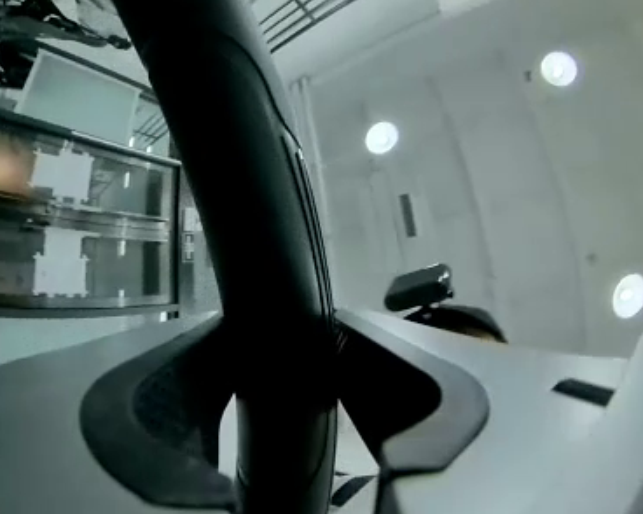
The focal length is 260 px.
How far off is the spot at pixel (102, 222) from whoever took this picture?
Roughly 2.09 meters
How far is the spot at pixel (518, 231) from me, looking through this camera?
Roughly 3.85 meters
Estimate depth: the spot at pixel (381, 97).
Roughly 4.58 meters
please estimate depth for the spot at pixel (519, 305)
Roughly 3.91 meters
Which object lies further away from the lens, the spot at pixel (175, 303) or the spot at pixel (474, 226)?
The spot at pixel (474, 226)
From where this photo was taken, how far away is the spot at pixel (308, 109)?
Roughly 4.45 meters
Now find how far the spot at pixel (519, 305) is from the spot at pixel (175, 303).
Roughly 4.85 meters
